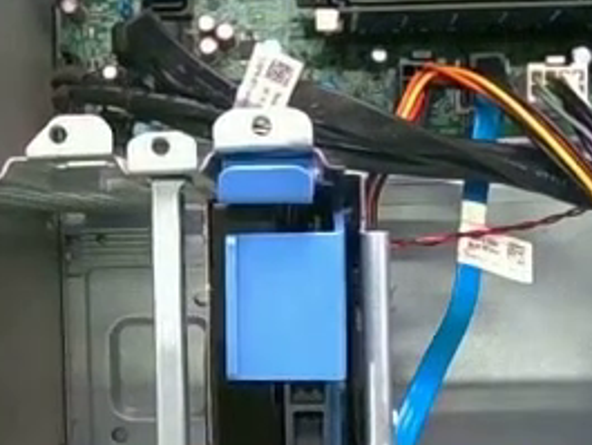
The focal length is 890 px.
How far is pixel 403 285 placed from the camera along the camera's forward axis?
0.314 m

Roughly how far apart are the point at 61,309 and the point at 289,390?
17.2 cm

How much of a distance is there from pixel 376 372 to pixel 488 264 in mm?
94

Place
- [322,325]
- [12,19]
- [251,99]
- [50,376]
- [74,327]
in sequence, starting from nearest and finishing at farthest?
[322,325] → [251,99] → [12,19] → [50,376] → [74,327]

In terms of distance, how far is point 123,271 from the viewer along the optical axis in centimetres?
31.1

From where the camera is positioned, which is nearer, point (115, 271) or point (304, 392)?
point (304, 392)

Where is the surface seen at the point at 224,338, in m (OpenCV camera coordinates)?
(-0.013, 0.021, 0.159)

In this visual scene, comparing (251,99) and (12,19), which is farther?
(12,19)

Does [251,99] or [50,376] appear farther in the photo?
[50,376]

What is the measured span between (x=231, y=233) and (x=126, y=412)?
171mm

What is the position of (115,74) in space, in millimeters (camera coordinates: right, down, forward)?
(-59, -47, 289)

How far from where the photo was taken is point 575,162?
242 millimetres

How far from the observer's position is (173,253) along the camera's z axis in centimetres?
16.0

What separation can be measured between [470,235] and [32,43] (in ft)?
0.467

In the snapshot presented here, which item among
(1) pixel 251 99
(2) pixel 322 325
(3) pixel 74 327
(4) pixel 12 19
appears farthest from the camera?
(3) pixel 74 327

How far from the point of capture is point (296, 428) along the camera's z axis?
0.532 feet

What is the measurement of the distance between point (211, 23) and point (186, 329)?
0.154 m

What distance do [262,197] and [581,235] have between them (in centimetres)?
19.2

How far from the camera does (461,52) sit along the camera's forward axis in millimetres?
293

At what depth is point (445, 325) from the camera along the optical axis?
0.244 metres

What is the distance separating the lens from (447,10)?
27.8cm

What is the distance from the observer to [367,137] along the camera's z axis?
23.3 cm

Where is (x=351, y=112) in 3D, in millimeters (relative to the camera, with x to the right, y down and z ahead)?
(14, -28, 230)
